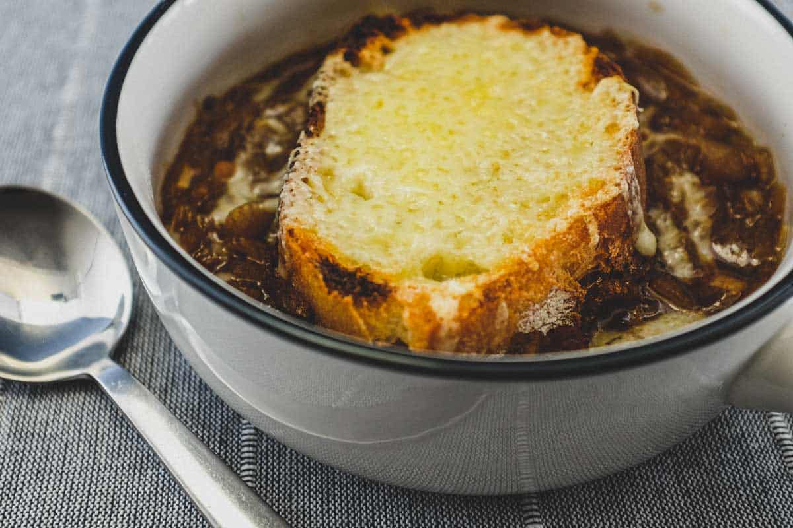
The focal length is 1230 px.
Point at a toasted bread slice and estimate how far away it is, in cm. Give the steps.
Location: (459, 182)
Endpoints: (281, 267), (637, 96)
Apparent size = √((637 − 281)² + (267 − 96)²) = 395 px
Actual size ≈ 7.6 cm
Depth = focal length × actual size / apparent size = 1230 × 7.6 / 395 = 23.7 cm
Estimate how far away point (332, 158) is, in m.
0.243
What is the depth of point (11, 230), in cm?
27.0
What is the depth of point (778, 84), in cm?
24.6
